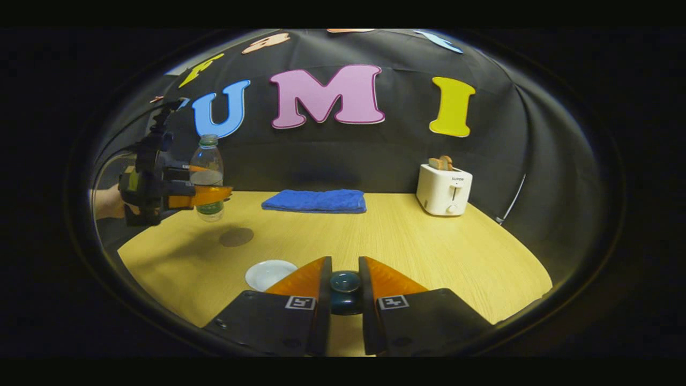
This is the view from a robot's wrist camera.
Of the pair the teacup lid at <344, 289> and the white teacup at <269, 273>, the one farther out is the white teacup.
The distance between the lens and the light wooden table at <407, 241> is 327 mm.
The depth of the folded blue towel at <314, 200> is 532 mm.
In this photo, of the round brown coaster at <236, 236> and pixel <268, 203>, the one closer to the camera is the round brown coaster at <236, 236>.
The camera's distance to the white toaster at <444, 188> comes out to 375 mm.
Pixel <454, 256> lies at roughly 255 mm from the camera.
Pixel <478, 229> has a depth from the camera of 330 mm.
